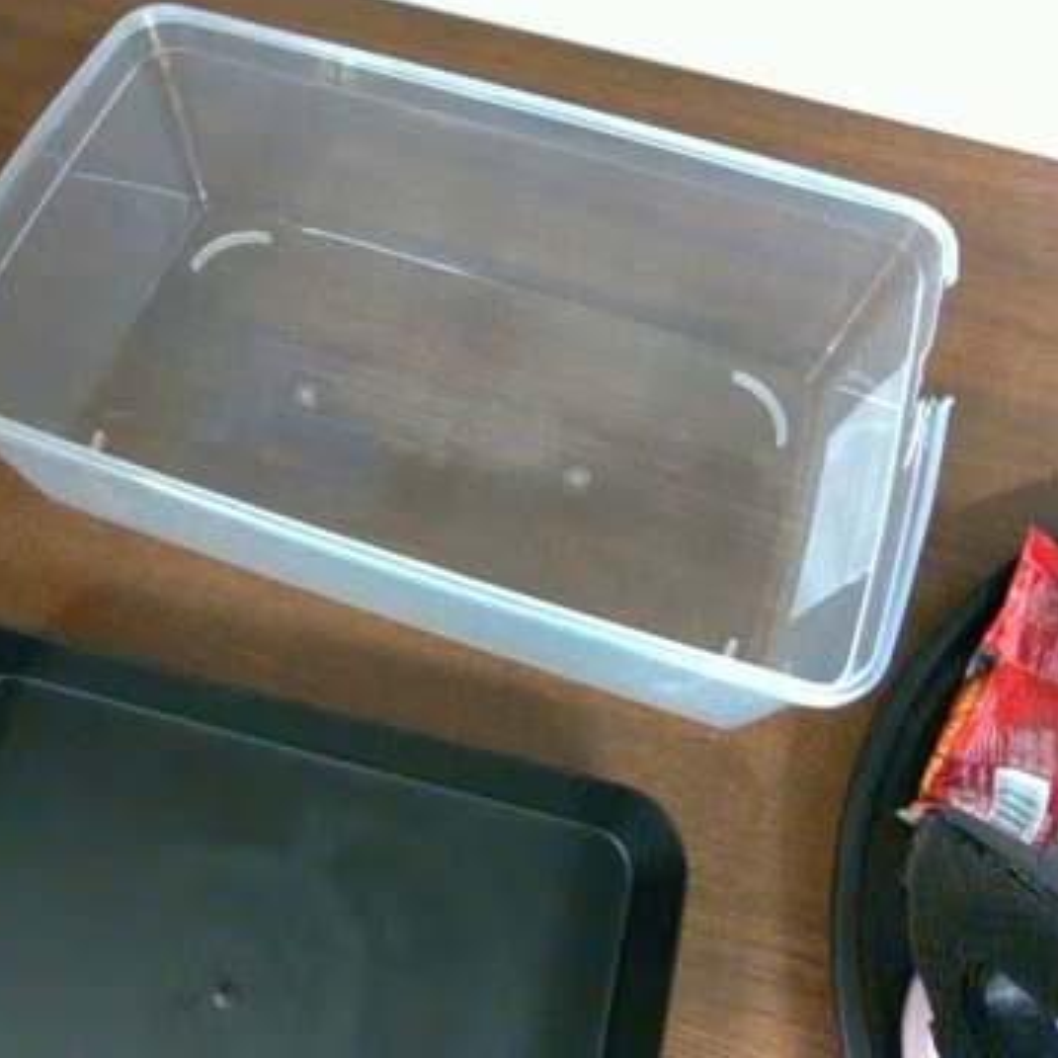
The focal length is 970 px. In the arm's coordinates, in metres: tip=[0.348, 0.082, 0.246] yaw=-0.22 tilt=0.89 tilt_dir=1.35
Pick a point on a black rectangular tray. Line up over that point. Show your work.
Black rectangular tray: pixel (265, 852)
Where the gripper would land: (441, 939)
Error right in the picture ≈ -0.061 m
Error up in the picture ≈ 0.027 m
Picture right, in the arm's axes = (cos(yaw), sin(yaw)) = (cos(-0.22), sin(-0.22)) = (0.976, -0.218)
Picture up, in the arm's axes = (-sin(yaw), cos(yaw)) = (0.218, 0.976)
Move = error right × picture right + error up × picture up = -0.061 × (0.976, -0.218) + 0.027 × (0.218, 0.976) = (-0.054, 0.040) m
Target = tip + move = (0.348, 0.082) + (-0.054, 0.040) = (0.294, 0.122) m
Distance to move = √((-0.054)² + 0.040²) = 0.067 m
Lined up to begin with (within 0.02 m)? 0.067 ≥ 0.02, so no
